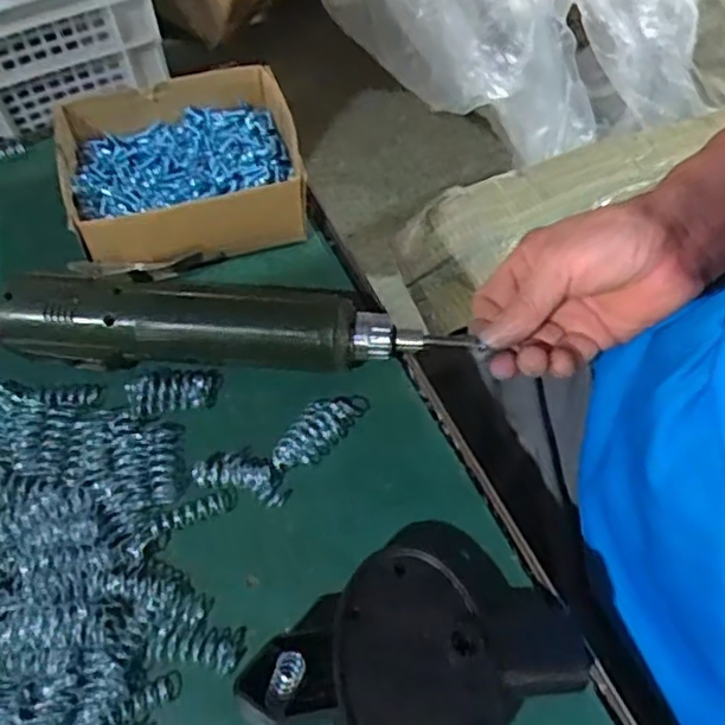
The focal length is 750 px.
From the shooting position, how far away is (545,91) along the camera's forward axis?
99.8cm

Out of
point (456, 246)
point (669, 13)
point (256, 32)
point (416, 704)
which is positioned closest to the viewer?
point (416, 704)

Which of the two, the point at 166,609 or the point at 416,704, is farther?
the point at 166,609

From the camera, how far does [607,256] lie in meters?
0.364

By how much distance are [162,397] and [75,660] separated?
0.426ft

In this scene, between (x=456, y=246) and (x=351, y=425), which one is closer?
(x=351, y=425)

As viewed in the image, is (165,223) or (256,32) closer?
(165,223)

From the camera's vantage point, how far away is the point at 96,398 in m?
0.391

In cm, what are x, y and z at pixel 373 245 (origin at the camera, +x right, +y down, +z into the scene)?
(1.9, -20.1, 129.0)

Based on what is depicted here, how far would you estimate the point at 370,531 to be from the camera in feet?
1.199

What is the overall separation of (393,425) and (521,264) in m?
0.111

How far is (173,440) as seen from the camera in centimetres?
38.2

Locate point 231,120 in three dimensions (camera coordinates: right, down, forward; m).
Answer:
(-0.078, -0.145, 0.449)

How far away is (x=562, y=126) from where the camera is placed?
1.048 metres

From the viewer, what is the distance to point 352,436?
1.275ft

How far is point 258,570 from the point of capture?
356 millimetres

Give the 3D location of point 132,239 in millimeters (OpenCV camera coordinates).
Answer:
(-123, -65, 399)

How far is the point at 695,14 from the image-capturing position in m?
0.987

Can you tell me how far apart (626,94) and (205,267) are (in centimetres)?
79.5

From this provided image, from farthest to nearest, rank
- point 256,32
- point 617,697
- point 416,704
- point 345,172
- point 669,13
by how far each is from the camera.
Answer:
1. point 256,32
2. point 345,172
3. point 669,13
4. point 617,697
5. point 416,704

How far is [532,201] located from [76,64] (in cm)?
54.4

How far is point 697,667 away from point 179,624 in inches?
9.06

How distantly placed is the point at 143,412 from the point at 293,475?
8.5 cm
